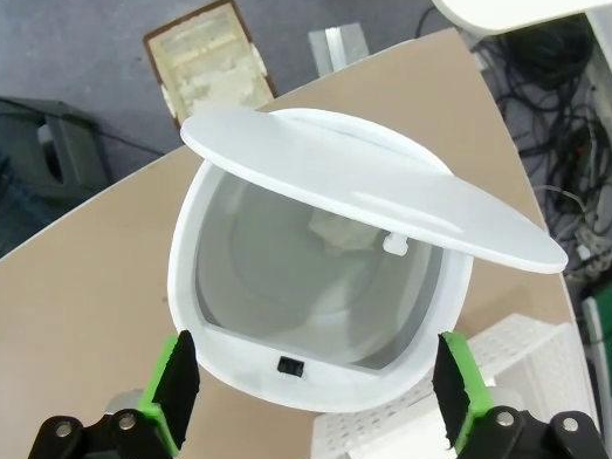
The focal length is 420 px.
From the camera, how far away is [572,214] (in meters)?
1.229

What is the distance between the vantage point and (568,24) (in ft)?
3.481

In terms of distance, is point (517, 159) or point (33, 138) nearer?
point (517, 159)

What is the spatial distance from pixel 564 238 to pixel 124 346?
4.459 ft

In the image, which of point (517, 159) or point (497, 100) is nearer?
point (517, 159)

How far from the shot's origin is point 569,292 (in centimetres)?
122.9

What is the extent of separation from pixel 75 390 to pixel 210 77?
0.903 metres

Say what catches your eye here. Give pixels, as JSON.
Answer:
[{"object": "white bin", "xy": [315, 271]}]

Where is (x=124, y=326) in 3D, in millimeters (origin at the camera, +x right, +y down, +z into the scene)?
(-147, 78, 318)

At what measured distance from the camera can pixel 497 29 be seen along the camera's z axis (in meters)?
0.313

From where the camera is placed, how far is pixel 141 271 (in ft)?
1.032

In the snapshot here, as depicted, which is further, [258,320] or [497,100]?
[497,100]

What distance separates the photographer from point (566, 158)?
121.4 cm

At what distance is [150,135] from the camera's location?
1162 mm

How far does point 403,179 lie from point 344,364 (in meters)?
0.111

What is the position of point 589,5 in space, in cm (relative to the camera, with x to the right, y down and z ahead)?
(28.0, -22.4, 31.5)

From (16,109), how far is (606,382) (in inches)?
73.54

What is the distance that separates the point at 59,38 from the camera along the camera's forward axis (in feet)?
3.698
